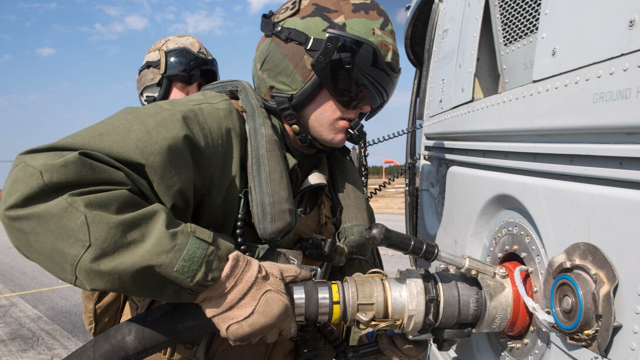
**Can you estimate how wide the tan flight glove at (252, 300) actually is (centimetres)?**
12.8

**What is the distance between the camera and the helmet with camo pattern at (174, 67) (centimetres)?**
193.9

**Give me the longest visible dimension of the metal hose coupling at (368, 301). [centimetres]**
20.0

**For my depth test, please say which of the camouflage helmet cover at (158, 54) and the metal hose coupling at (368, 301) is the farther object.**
camouflage helmet cover

